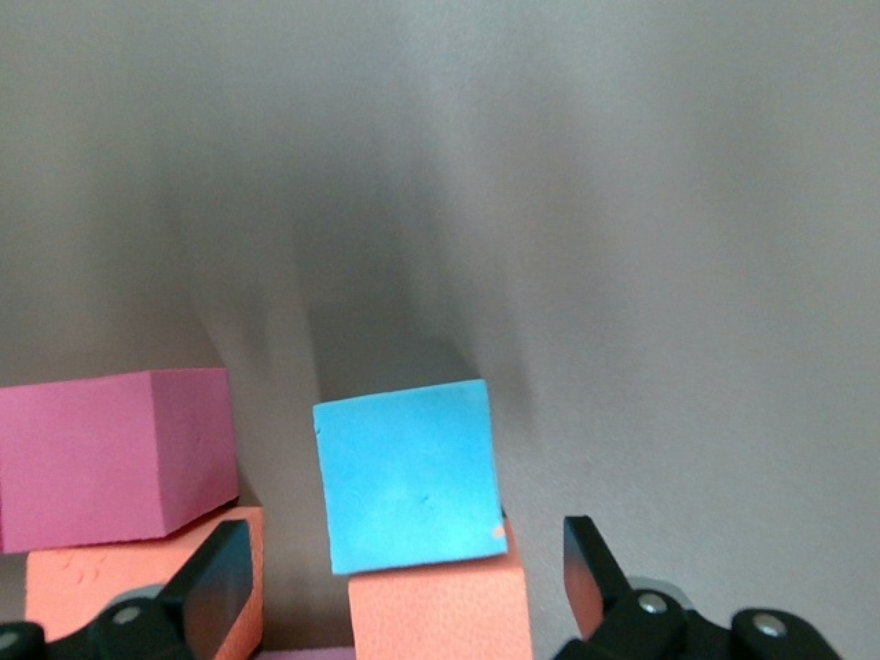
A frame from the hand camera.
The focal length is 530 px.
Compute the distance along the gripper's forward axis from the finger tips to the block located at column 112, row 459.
2.6 centimetres

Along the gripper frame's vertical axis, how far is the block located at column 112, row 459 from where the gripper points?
1.2 centimetres up

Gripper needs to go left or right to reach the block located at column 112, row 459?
Left

